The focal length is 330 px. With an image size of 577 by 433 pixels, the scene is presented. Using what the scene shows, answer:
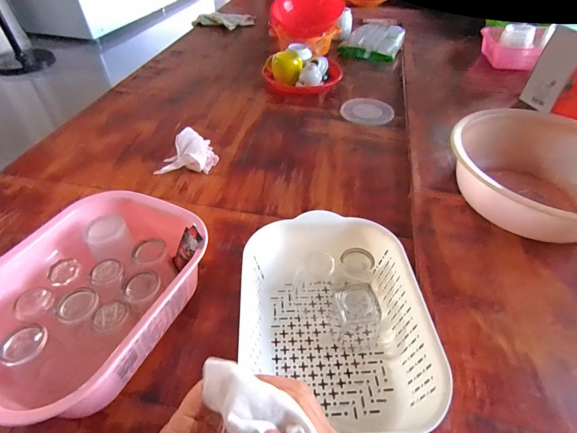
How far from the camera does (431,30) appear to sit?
4.345ft

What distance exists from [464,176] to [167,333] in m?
0.575

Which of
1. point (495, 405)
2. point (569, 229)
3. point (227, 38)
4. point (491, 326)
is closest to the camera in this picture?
point (495, 405)

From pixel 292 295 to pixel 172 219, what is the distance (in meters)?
0.218

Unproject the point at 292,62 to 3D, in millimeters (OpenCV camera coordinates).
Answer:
(11, -480, 1035)

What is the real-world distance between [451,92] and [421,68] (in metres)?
0.197

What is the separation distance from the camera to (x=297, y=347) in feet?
1.531

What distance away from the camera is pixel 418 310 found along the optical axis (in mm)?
409

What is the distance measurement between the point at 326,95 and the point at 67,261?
2.652 ft

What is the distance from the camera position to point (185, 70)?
1.161m

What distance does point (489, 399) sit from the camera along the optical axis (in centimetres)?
40.2

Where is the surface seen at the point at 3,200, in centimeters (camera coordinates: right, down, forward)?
(-58.7, -3.3, 68.4)

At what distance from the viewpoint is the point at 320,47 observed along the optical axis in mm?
1209

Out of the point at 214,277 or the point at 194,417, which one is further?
the point at 214,277

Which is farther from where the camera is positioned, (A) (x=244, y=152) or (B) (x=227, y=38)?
(B) (x=227, y=38)

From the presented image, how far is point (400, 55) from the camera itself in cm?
119.4

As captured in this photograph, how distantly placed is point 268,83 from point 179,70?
1.135 feet

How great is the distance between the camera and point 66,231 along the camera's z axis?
1.602ft

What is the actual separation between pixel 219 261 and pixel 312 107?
0.574 metres

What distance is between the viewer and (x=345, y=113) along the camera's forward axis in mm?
936

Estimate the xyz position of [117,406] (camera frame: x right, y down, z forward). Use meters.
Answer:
(-0.213, 0.237, 0.414)

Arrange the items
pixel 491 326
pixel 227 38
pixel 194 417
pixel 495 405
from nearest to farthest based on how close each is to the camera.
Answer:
1. pixel 194 417
2. pixel 495 405
3. pixel 491 326
4. pixel 227 38

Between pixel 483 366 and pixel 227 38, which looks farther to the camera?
pixel 227 38
